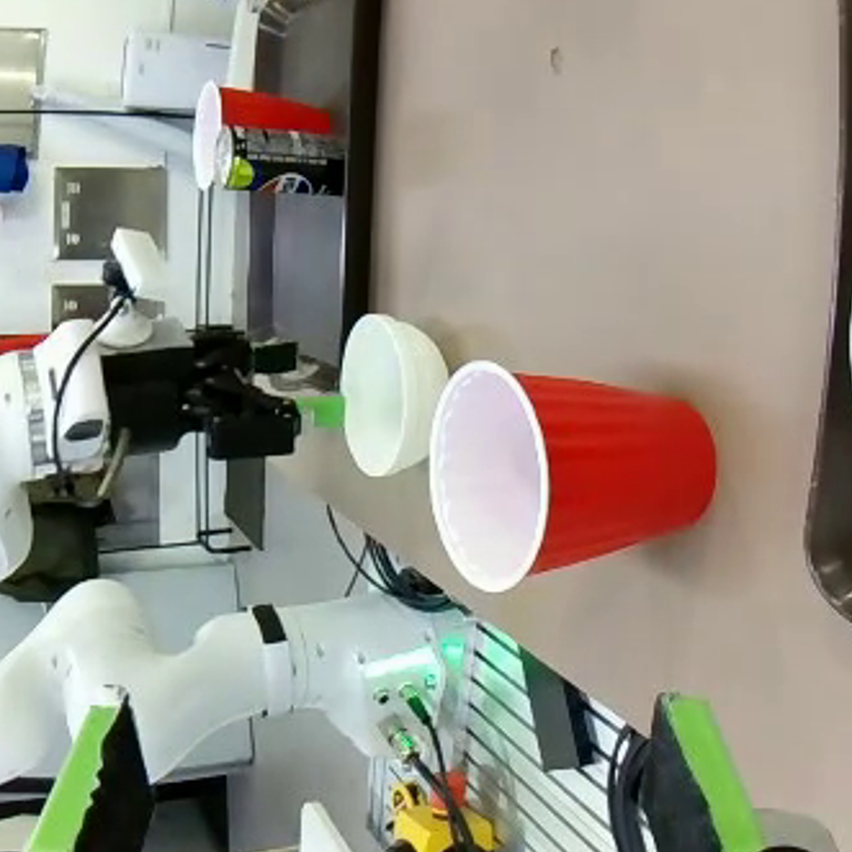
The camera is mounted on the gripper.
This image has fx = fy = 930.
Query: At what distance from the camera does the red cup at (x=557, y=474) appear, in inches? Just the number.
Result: 13.8
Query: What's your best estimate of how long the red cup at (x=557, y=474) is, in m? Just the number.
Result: 0.127
